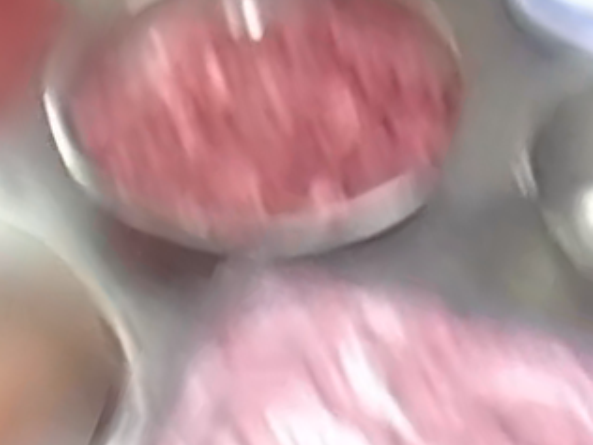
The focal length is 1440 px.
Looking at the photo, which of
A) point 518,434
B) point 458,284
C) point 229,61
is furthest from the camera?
point 229,61

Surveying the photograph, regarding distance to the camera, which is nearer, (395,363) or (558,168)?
(395,363)

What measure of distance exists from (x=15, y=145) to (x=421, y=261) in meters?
0.354

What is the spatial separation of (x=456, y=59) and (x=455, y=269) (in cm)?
12.5

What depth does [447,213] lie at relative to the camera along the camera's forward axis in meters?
0.677

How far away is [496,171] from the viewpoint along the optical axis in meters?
0.682

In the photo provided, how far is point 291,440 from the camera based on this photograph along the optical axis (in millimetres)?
584

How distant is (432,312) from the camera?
2.047 feet

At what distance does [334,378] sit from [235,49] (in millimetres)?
210

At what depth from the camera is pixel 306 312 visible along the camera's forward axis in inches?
24.67

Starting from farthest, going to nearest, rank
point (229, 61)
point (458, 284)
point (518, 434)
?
point (229, 61) > point (458, 284) > point (518, 434)

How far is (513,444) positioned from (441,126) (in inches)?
7.33

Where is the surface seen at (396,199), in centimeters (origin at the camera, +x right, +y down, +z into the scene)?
(4.7, -1.1, 68.1)

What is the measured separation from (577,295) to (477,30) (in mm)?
164

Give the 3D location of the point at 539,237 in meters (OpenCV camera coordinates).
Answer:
(0.107, 0.007, 0.635)

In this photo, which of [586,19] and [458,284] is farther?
[586,19]

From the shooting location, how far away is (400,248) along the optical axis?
2.185ft

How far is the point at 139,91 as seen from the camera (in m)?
0.724

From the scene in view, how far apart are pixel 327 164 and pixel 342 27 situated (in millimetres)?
87

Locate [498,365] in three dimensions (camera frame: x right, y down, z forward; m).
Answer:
(0.084, 0.059, 0.598)

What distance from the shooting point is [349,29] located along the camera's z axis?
743 millimetres

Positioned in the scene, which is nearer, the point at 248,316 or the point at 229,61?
the point at 248,316

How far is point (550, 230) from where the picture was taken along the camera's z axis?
2.074 ft
